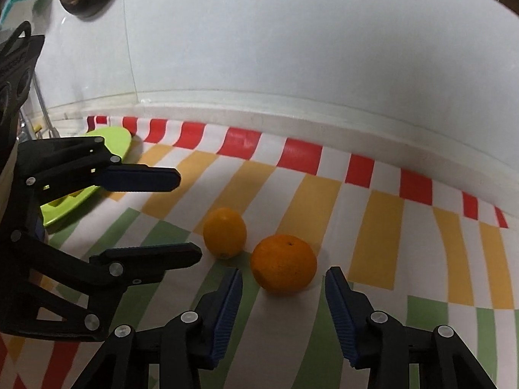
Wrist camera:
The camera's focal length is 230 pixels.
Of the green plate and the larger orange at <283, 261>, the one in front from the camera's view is the larger orange.
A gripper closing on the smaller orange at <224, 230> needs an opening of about 0.032 meters.
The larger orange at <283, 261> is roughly 0.039 meters across.
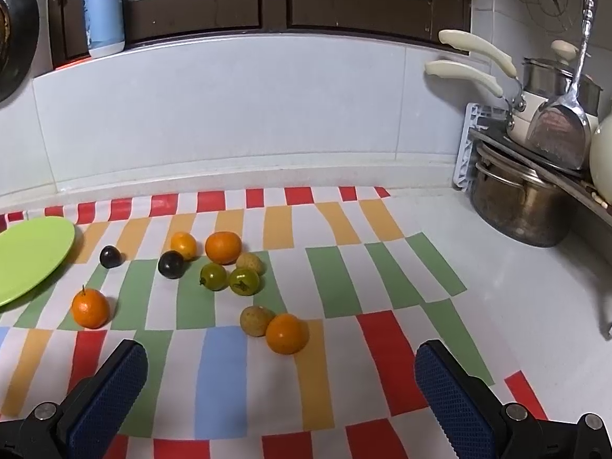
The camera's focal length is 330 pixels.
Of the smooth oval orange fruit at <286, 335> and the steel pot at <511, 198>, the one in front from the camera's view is the smooth oval orange fruit.
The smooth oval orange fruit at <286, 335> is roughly 0.034 meters across.
